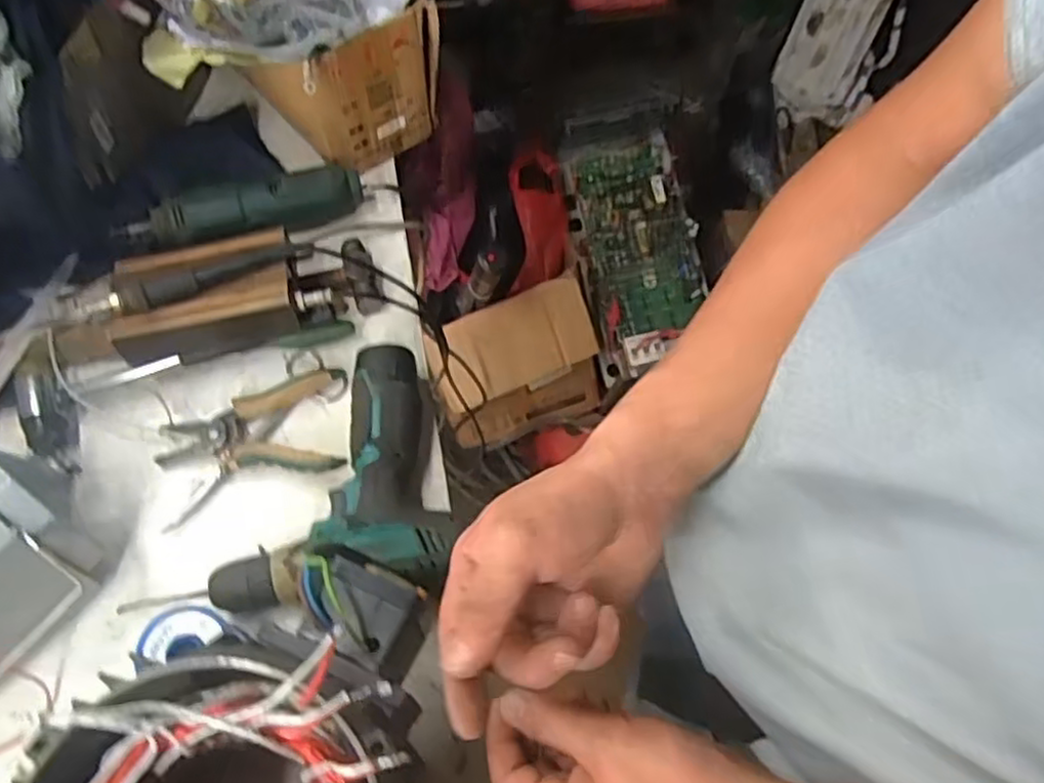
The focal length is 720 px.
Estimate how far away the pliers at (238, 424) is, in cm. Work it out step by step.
Opposite edges: (157, 455), (345, 381)
Real size parallel to the image plane ≈ 16.7 cm
Size in the image = √((345 − 157)² + (455 − 381)²) = 202 px
Distance from the camera = focal length × real size ÷ size in the image = 720 × 16.7 ÷ 202 = 59.5 cm
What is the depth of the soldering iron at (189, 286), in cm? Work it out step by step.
Opposite edges: (69, 305), (308, 256)
Real size parallel to the image plane ≈ 19.2 cm
Size in the image = √((308 − 69)² + (305 − 256)²) = 244 px
Distance from the camera = focal length × real size ÷ size in the image = 720 × 19.2 ÷ 244 = 56.7 cm
